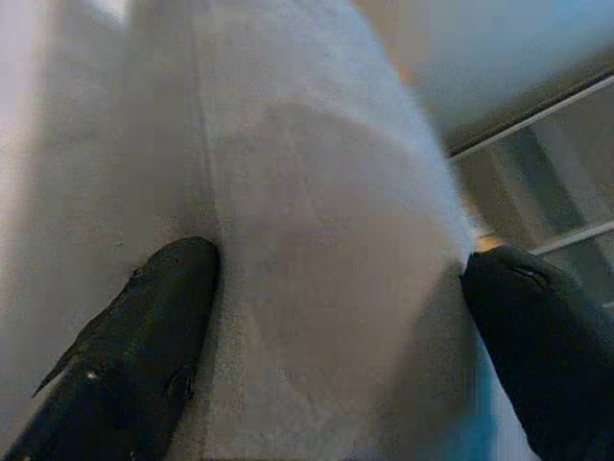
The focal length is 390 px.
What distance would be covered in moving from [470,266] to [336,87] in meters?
0.066

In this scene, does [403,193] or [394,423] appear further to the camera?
[403,193]

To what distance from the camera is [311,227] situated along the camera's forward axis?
0.091 metres

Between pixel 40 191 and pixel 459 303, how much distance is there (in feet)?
0.563

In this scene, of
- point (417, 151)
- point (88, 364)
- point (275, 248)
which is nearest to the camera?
point (88, 364)

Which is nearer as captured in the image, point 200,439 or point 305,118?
point 200,439

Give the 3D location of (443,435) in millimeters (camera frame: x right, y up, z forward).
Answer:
(28, -42, 81)

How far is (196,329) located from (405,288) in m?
0.046

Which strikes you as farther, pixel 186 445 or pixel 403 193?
pixel 403 193

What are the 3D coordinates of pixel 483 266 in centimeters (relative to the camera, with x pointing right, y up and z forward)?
(4.0, -0.8, 9.1)

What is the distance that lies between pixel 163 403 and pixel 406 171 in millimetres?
82

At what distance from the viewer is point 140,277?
7.9 centimetres

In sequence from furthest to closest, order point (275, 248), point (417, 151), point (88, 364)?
point (417, 151), point (275, 248), point (88, 364)

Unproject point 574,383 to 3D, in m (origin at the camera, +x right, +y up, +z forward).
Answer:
(0.043, -0.024, 0.064)

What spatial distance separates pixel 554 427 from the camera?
0.225 feet

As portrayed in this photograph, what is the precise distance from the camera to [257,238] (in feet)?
0.298

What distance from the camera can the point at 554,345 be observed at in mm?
69

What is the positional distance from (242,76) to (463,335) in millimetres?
90

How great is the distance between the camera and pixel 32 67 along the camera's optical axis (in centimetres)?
20.2

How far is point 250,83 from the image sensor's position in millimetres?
111

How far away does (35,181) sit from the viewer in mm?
171

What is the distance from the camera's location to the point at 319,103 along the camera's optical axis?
11.1 centimetres
